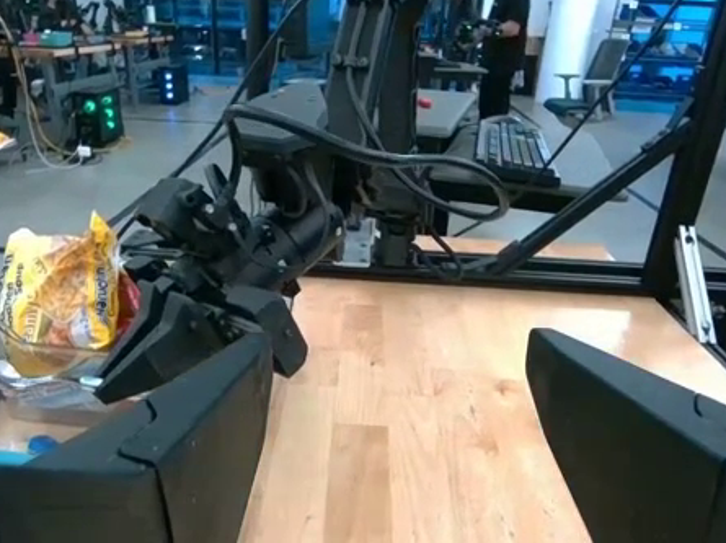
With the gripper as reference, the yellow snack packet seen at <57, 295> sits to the left.
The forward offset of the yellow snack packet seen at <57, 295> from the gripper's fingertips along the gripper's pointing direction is 291 mm.
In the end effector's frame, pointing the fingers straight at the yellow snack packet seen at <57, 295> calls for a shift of 245 mm left and 121 mm down.
